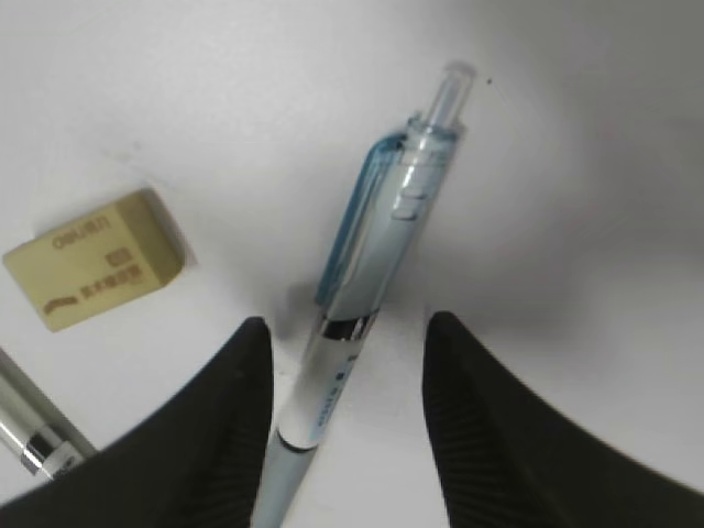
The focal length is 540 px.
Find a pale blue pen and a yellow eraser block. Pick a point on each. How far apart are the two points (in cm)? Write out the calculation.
Pale blue pen: pixel (404, 169), depth: about 10.7 cm
Yellow eraser block: pixel (113, 255), depth: about 11.3 cm
Difference across the image: about 6.2 cm
Depth difference = 11.3 - 10.7 = 0.6 cm
Distance = sqrt(difference across the image^2 + depth difference^2) = sqrt(6.2^2 + 0.6^2) = 6.2 cm
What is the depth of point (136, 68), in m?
0.110
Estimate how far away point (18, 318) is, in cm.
13.3
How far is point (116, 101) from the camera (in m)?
0.113
